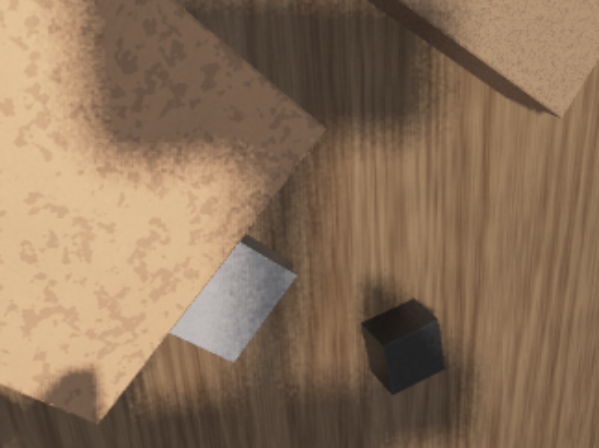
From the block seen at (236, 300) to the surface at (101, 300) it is 105 mm.
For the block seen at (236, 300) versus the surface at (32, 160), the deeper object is the block seen at (236, 300).
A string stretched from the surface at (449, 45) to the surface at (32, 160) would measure 170 mm.
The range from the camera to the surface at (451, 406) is 390 mm.
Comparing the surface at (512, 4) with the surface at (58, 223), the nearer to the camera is the surface at (58, 223).
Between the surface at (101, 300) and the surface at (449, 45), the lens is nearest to the surface at (101, 300).
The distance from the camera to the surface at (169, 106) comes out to 169 mm.
